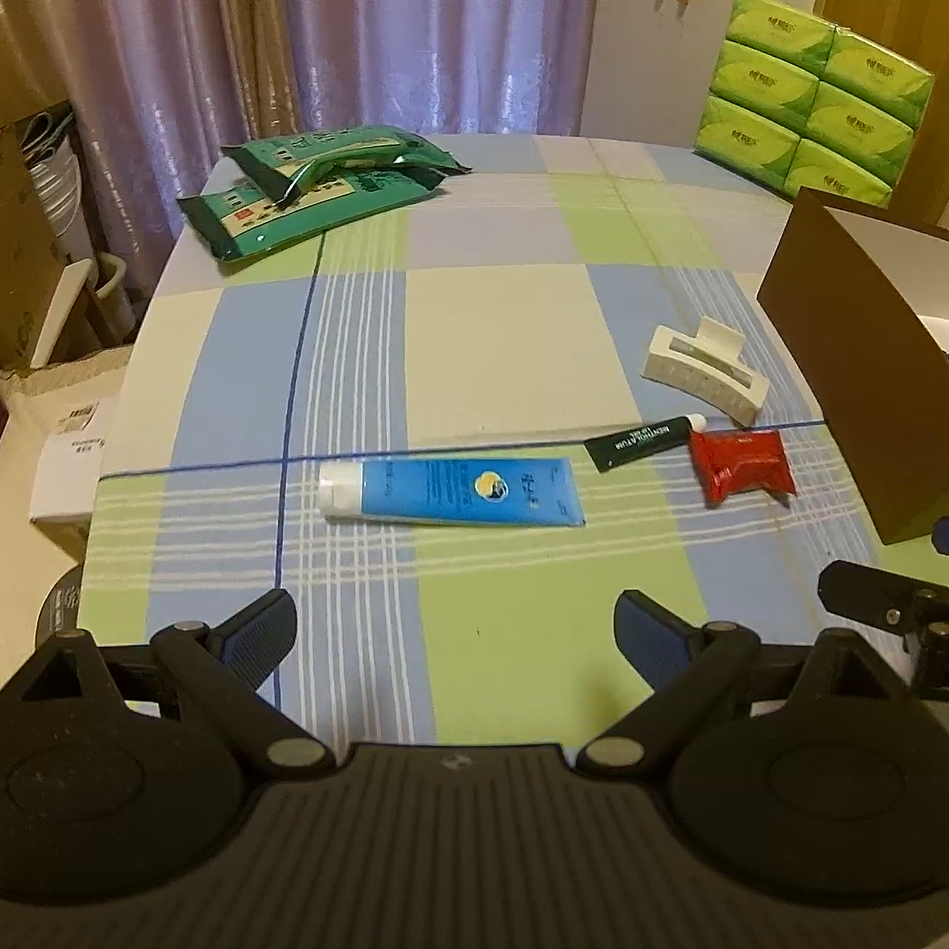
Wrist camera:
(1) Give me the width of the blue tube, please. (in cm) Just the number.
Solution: 3.6
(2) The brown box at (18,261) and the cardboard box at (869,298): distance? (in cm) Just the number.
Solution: 127.8
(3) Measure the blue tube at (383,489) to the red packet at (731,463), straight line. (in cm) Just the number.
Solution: 19.8
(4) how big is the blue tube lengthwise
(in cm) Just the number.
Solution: 13.9
